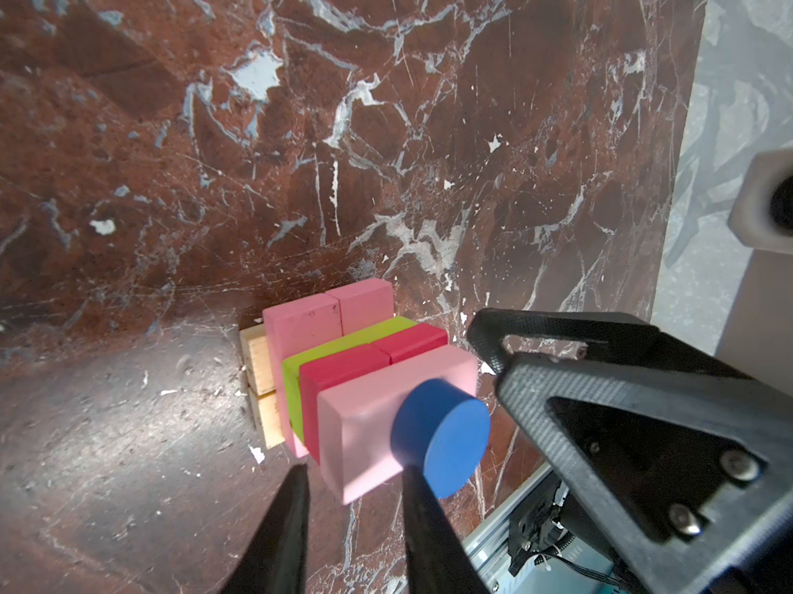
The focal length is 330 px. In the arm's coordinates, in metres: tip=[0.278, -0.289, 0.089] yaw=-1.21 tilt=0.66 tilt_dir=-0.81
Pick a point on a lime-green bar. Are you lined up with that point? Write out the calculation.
Lime-green bar: at (397, 324)
Going straight down, the gripper lands at: (346, 477)
Gap right in the picture ≈ 0.050 m
Gap up in the picture ≈ 0.026 m
Picture right, in the arm's axes = (cos(yaw), sin(yaw)) = (cos(-1.21), sin(-1.21)) = (0.353, -0.936)
Picture up, in the arm's axes = (-sin(yaw), cos(yaw)) = (0.936, 0.353)
Move = gap right · picture right + gap up · picture up = 0.050 · (0.353, -0.936) + 0.026 · (0.936, 0.353) = (0.042, -0.038) m
Target = tip + move = (0.278, -0.289) + (0.042, -0.038) = (0.320, -0.327) m
Length of the move = √(0.042² + (-0.038)²) = 0.057 m
Lined up (within 0.02 m)? 0.057 ≥ 0.02, so no
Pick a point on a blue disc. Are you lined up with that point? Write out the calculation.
Blue disc: at (443, 421)
Going straight down, the gripper lands at: (346, 477)
Gap right in the picture ≈ 0.020 m
Gap up in the picture ≈ 0.018 m
Picture right, in the arm's axes = (cos(yaw), sin(yaw)) = (cos(-1.21), sin(-1.21)) = (0.353, -0.936)
Picture up, in the arm's axes = (-sin(yaw), cos(yaw)) = (0.936, 0.353)
Move = gap right · picture right + gap up · picture up = 0.020 · (0.353, -0.936) + 0.018 · (0.936, 0.353) = (0.024, -0.012) m
Target = tip + move = (0.278, -0.289) + (0.024, -0.012) = (0.302, -0.301) m
Length of the move = √(0.024² + (-0.012)²) = 0.027 m
Lined up (within 0.02 m)? 0.027 ≥ 0.02, so no
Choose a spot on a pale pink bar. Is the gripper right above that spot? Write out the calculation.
Pale pink bar: at (367, 298)
Going straight down, the gripper lands at: (346, 477)
Gap right in the picture ≈ 0.041 m
Gap up in the picture ≈ 0.037 m
Picture right, in the arm's axes = (cos(yaw), sin(yaw)) = (cos(-1.21), sin(-1.21)) = (0.353, -0.936)
Picture up, in the arm's axes = (-sin(yaw), cos(yaw)) = (0.936, 0.353)
Move = gap right · picture right + gap up · picture up = 0.041 · (0.353, -0.936) + 0.037 · (0.936, 0.353) = (0.049, -0.025) m
Target = tip + move = (0.278, -0.289) + (0.049, -0.025) = (0.327, -0.314) m
Length of the move = √(0.049² + (-0.025)²) = 0.055 m
Lined up (within 0.02 m)? 0.055 ≥ 0.02, so no
